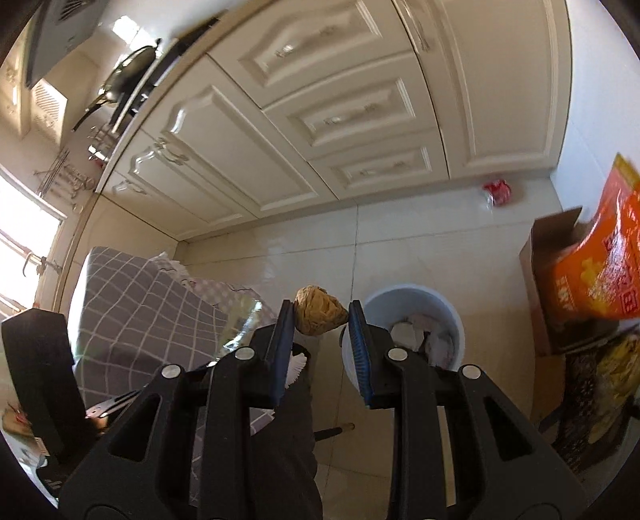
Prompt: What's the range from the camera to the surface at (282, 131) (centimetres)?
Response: 63.2

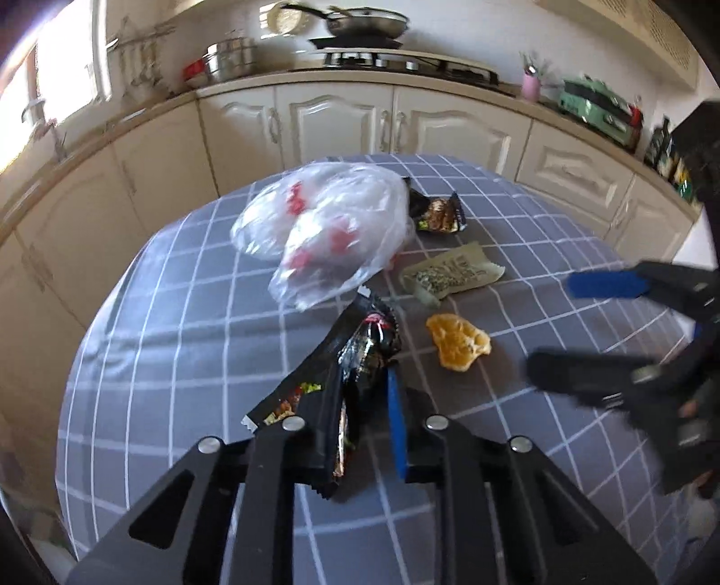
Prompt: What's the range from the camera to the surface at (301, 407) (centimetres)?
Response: 8.8

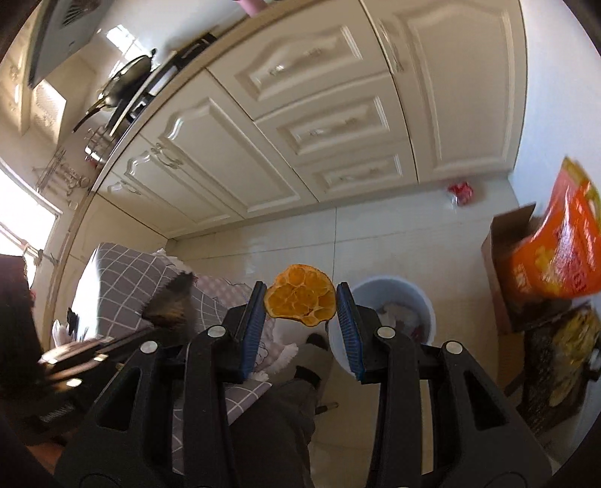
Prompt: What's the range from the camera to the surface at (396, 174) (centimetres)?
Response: 74.7

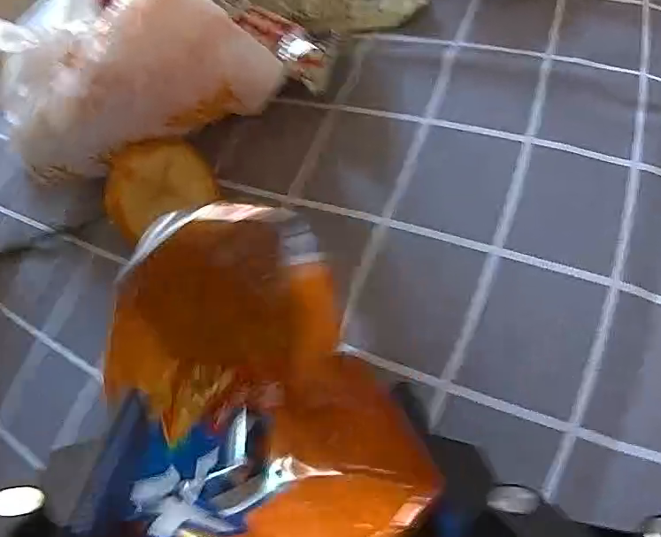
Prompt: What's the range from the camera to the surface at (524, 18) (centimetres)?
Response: 17.6

